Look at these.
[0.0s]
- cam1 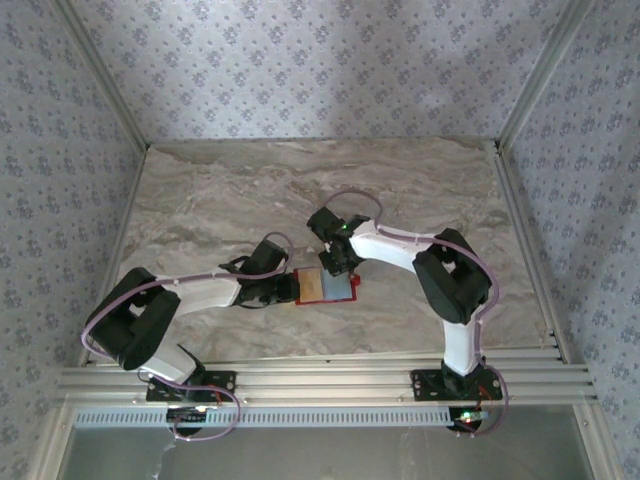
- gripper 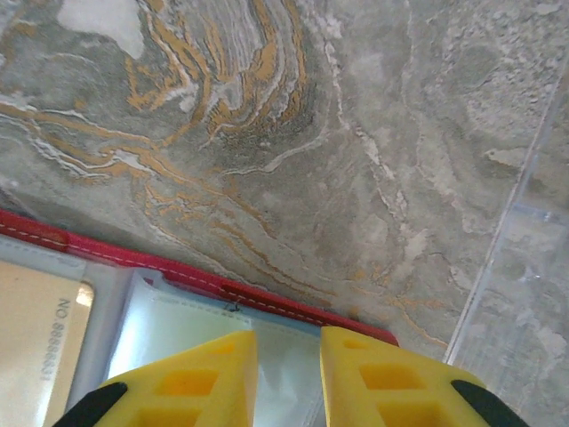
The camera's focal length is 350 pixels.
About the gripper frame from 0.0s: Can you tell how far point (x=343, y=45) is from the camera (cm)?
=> 9.1 cm.
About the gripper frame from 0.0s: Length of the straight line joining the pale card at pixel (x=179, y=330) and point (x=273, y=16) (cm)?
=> 8.8 cm.
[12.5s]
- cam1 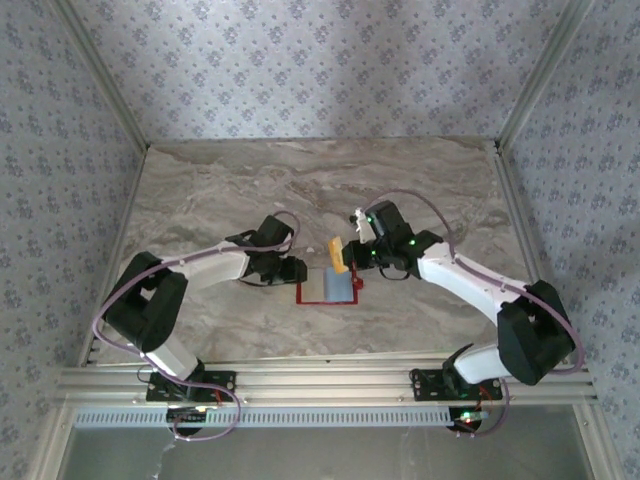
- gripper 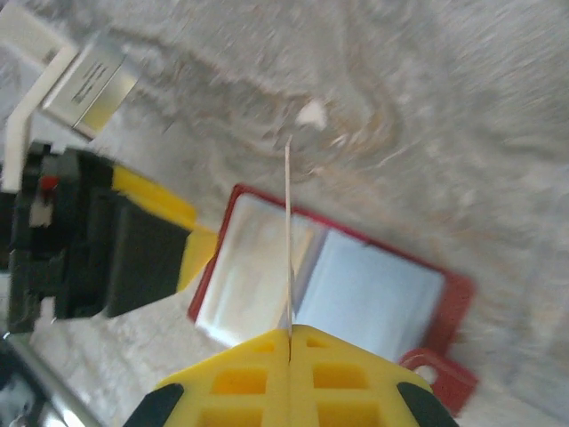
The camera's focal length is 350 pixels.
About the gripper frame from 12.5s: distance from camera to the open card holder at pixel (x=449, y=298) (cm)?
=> 17.5 cm.
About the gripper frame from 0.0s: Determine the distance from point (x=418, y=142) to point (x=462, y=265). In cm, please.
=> 4.1 cm.
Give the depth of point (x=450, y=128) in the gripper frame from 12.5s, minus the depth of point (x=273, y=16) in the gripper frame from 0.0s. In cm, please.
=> 9.5 cm.
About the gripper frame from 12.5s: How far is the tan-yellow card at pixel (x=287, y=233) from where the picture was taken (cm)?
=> 20.3 cm.
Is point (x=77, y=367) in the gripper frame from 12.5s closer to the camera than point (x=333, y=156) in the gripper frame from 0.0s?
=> No.
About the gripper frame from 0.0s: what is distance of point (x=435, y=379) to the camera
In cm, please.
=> 6.4 cm.
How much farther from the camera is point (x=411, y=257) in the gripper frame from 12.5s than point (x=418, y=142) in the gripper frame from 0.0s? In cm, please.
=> 9.0 cm.
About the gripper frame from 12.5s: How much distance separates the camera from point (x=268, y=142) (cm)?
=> 23.8 cm.
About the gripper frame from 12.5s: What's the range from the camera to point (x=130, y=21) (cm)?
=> 32.4 cm.
